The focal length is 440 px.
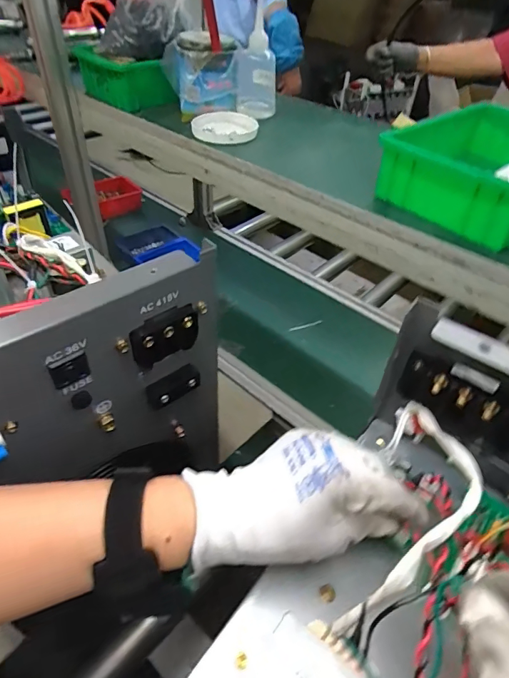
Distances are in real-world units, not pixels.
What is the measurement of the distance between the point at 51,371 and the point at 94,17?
134.2 centimetres

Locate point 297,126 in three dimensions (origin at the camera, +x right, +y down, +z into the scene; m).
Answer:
(0.070, -0.350, 0.705)

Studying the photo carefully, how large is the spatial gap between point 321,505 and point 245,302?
0.803 metres

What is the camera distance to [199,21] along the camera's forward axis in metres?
0.698

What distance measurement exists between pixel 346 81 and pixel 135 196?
103.3cm

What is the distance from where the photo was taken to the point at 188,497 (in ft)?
0.897

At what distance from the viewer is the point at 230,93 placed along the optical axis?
666 millimetres

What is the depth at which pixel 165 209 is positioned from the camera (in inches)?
52.98

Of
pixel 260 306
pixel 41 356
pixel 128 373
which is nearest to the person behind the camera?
pixel 41 356

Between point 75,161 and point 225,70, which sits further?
point 75,161

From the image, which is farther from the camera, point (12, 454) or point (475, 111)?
point (475, 111)

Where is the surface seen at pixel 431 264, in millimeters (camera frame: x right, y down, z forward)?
(192, -81, 471)

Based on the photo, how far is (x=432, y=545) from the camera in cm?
24.2

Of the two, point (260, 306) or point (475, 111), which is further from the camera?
point (260, 306)

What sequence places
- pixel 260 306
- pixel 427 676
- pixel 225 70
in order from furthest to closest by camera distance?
1. pixel 260 306
2. pixel 225 70
3. pixel 427 676

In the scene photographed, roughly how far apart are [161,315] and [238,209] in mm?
1158

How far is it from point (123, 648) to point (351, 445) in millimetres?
462

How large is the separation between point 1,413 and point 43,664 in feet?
2.663

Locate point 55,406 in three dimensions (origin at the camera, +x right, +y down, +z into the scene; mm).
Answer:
(-151, 51, 334)

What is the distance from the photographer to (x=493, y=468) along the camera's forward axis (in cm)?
36.1

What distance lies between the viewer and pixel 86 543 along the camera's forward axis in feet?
0.803

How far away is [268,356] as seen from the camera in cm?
85.6

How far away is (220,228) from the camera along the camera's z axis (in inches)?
49.24
